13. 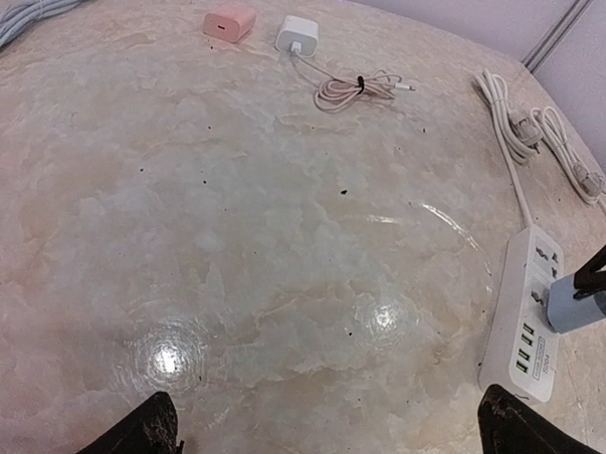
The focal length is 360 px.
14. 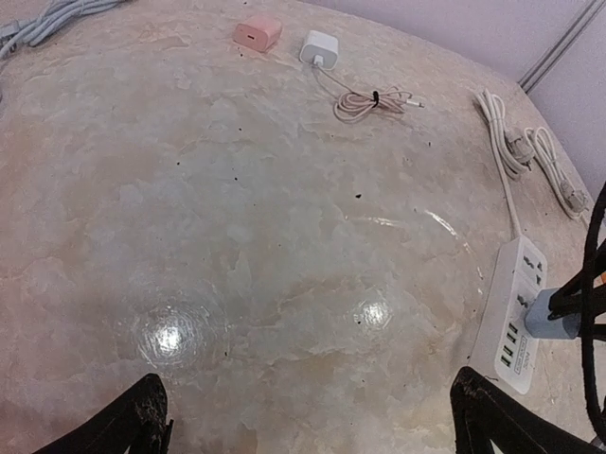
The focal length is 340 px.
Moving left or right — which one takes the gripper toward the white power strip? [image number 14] Right.
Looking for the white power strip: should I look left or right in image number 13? Right.
